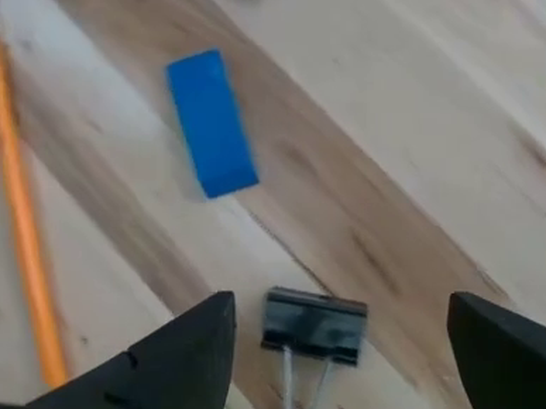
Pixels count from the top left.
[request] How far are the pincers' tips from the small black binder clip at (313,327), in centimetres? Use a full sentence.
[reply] The gap between the jaw tips and the small black binder clip at (313,327) is about 4.0 cm.
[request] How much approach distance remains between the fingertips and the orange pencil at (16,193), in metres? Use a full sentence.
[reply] The orange pencil at (16,193) lies ahead of the gripper tips, along the gripper axis, by 0.065 m.
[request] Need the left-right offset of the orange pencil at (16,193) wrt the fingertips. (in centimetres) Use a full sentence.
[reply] Relative to the jaws, the side-to-side position of the orange pencil at (16,193) is 11.7 cm to the left.
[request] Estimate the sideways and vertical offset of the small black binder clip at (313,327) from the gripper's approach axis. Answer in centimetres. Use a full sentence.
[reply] In the gripper's own frame, pointing the fingers straight at the small black binder clip at (313,327) calls for a shift of 0.8 cm to the left and 2.4 cm down.
